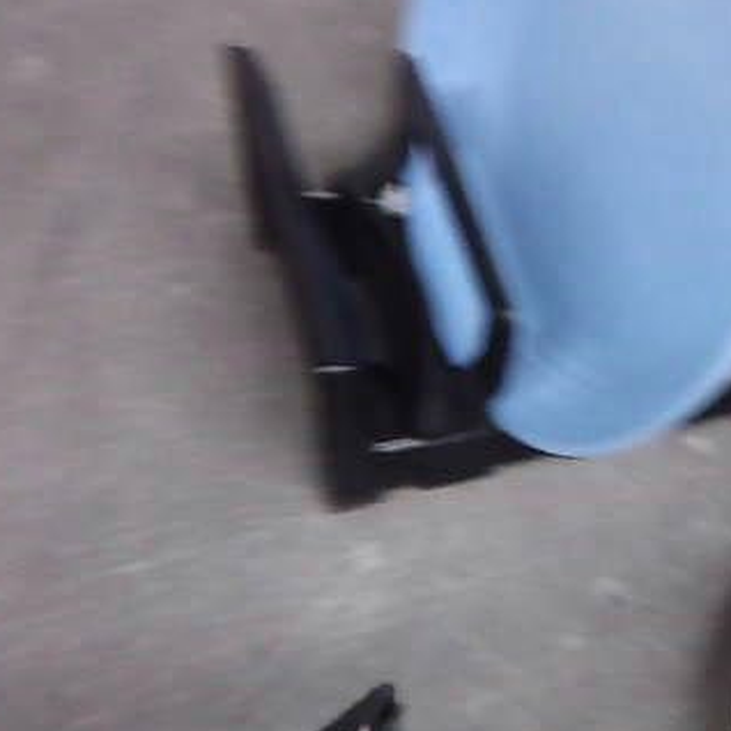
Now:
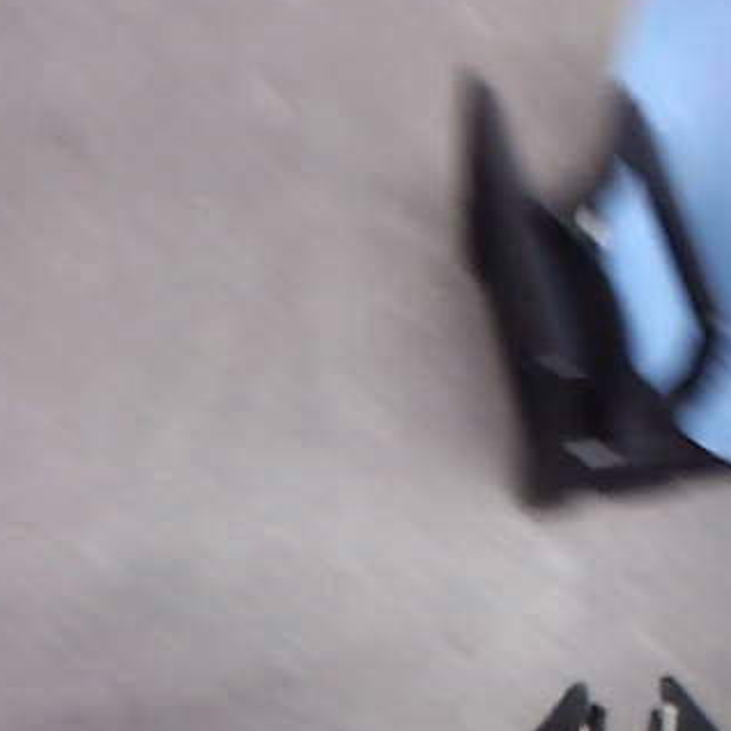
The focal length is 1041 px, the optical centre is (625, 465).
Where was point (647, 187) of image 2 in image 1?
[436, 168]
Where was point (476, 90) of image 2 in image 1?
[244, 68]
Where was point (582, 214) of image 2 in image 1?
[385, 190]
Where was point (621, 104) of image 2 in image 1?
[406, 79]
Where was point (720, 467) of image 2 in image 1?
[535, 453]
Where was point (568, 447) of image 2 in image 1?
[372, 445]
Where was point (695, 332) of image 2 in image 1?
[492, 324]
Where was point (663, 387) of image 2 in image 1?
[470, 370]
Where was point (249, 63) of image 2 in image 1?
[15, 26]
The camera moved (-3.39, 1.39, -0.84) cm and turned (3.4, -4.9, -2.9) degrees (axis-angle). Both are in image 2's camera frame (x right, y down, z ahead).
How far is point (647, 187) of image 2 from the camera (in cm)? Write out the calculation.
Match in image 1: (436, 168)
Lens distortion: small
Corrected for the turn = (436, 168) rotated by (-3.4, 4.9, 2.9) degrees = (542, 230)
Parallax in x = 542 - 647 = -105 px
Pixels from centre = 542 - 625 = -83 px
Depth = (focal length * move right - pixels from centre * move ahead) / parallax = (1041 * (-3.39) - (-83) * (-0.84)) / (-105) = (-3528.99 - 69.72) / (-105) = -3598.71 / (-105) = 34.3 cm
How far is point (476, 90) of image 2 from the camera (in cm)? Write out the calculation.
Match in image 1: (244, 68)
Lens distortion: small
Corrected for the turn = (244, 68) rotated by (-3.4, 4.9, 2.9) degrees = (367, 131)
Parallax in x = 367 - 476 = -109 px
Pixels from centre = 367 - 625 = -258 px
Depth = (focal length * move right - pixels from centre * move ahead) / parallax = (1041 * (-3.39) - (-258) * (-0.84)) / (-109) = (-3528.99 - 216.72) / (-109) = -3745.71 / (-109) = 34.4 cm
